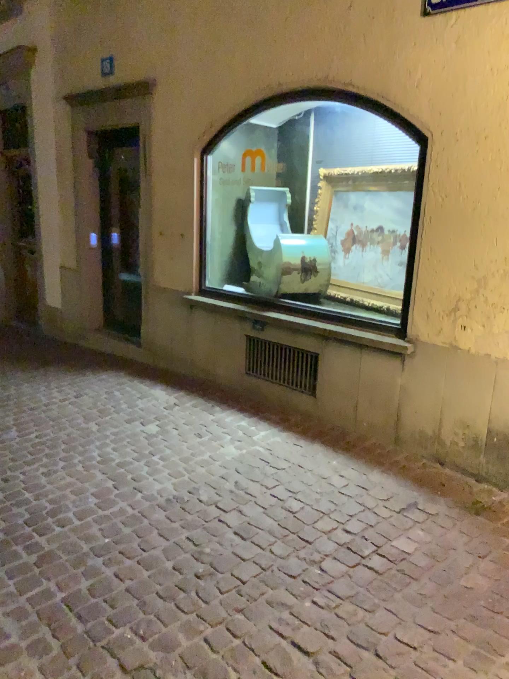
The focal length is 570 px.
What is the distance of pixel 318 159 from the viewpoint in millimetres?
4805

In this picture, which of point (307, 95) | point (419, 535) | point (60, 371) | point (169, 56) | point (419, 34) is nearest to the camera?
point (419, 535)

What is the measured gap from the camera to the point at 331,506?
8.87 feet

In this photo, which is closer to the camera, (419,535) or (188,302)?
(419,535)

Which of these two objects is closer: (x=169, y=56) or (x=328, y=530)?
(x=328, y=530)

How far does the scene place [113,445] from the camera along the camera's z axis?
11.0 ft

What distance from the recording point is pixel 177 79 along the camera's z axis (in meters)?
4.32

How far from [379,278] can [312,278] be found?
482 millimetres

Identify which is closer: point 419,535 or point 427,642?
point 427,642

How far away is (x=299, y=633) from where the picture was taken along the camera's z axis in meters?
1.90

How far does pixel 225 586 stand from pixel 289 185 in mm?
3412

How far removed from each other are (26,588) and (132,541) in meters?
0.45

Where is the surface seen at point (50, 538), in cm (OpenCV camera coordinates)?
(-88, 89, 245)

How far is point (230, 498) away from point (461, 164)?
80.7 inches

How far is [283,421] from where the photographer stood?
370 centimetres

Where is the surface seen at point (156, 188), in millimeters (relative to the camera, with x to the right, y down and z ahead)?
(-798, -1181, 4648)

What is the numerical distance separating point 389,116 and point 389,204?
560 millimetres

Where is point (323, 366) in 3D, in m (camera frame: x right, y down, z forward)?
(0.46, 0.22, 3.74)

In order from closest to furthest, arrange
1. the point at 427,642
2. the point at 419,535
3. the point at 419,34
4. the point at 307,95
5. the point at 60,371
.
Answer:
the point at 427,642 < the point at 419,535 < the point at 419,34 < the point at 307,95 < the point at 60,371

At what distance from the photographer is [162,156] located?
179 inches

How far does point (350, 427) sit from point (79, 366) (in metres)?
2.57

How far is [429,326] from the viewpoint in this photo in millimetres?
3158

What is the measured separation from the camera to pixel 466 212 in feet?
9.53
